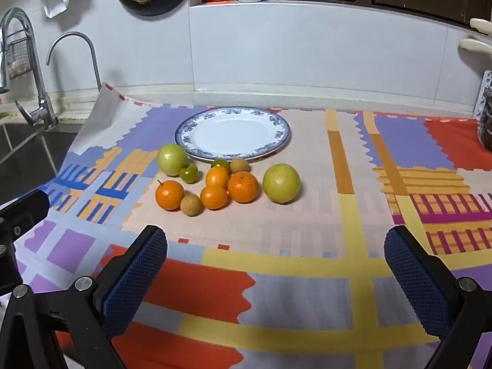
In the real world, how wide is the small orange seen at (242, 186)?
40 mm
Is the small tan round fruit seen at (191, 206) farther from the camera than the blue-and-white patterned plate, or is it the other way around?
the blue-and-white patterned plate
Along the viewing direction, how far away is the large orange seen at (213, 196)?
326 mm
